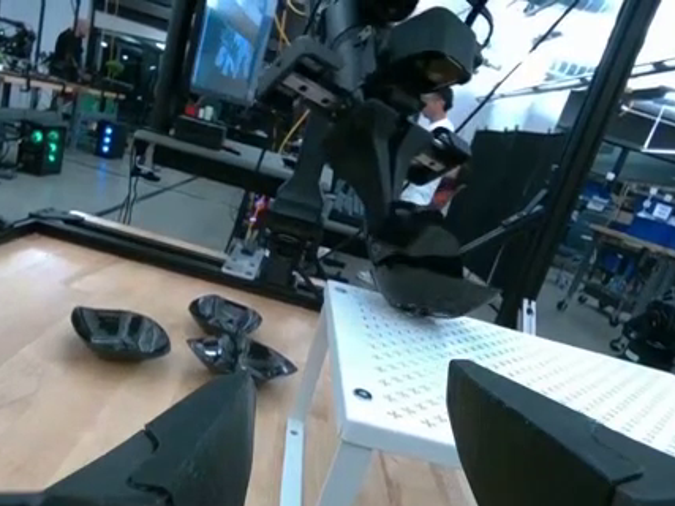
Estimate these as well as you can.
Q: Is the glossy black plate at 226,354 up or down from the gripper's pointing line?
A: down
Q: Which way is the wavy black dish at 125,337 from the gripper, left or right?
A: left
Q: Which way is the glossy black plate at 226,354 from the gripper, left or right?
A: left
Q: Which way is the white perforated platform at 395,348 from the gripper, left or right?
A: right
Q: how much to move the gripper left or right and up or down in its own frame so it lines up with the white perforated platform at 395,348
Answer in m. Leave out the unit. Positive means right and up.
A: 0.048, -0.085
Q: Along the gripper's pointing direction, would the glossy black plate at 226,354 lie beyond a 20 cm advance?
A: yep
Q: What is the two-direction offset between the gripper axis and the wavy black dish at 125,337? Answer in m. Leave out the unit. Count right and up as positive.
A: -0.172, -0.146
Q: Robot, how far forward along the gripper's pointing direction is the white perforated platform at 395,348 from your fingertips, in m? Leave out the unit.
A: 0.186
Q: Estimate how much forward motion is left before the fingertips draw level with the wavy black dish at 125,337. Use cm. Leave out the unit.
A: 33.0
